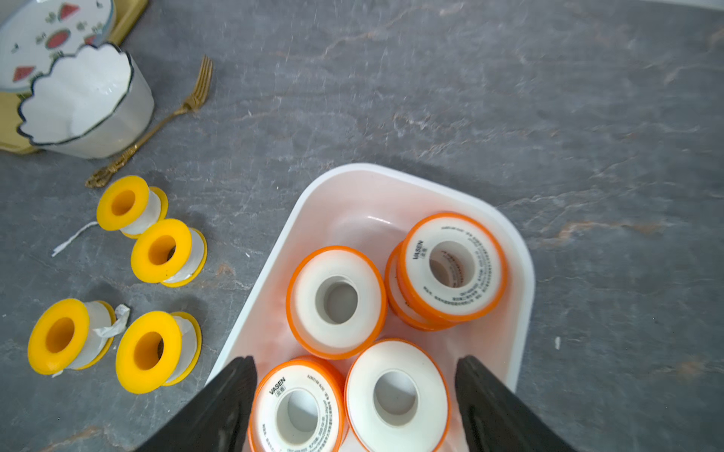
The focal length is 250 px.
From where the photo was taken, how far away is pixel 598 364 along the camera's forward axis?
0.189 meters

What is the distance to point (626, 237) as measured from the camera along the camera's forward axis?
214 mm

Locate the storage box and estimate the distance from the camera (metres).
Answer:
(370, 200), 0.215 metres

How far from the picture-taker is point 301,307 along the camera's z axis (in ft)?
0.575

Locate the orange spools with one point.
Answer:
[336, 301]

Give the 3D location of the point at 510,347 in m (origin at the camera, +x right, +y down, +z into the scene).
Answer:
(0.088, 0.065, 0.143)

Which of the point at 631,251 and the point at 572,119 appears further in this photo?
the point at 572,119

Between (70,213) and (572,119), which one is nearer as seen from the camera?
(572,119)

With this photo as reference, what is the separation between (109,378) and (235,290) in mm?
132

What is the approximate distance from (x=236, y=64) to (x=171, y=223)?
0.724ft

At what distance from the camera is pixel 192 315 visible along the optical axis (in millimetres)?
239

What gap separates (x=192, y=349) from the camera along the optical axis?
221mm

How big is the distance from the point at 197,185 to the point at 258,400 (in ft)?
0.710

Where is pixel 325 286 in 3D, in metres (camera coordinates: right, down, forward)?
(-0.021, 0.043, 0.188)

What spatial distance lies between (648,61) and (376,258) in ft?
1.133

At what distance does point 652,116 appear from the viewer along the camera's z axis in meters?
0.245

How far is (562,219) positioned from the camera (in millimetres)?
225

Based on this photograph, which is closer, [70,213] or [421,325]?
[421,325]

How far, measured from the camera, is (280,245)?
6.98 inches
